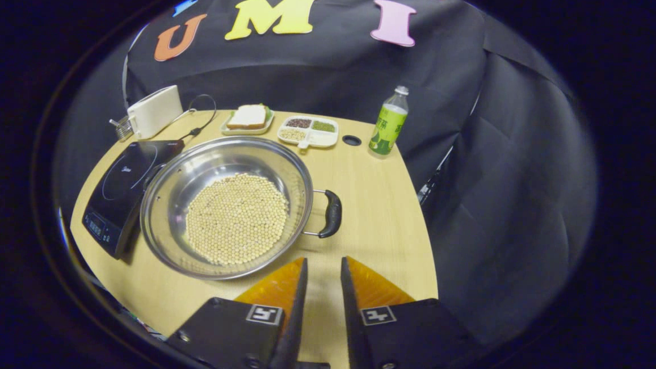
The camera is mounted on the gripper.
Of point (371, 210) and point (380, 74), the lower depth value goes to point (371, 210).
Point (389, 216) appears at a camera distance of 12.6 inches.
In the depth comparison of point (198, 95) and point (266, 170), the closer one is point (266, 170).
Relative to the camera, point (319, 119) sits at a depth of 21.8 inches.
The distance from point (380, 74) to point (319, 119) is 13.2 inches.
Seen from the camera, point (358, 210) lies at a depth of 12.7 inches.
Measured in 3D, the distance from point (389, 216) to point (371, 210) is 1.5 inches.
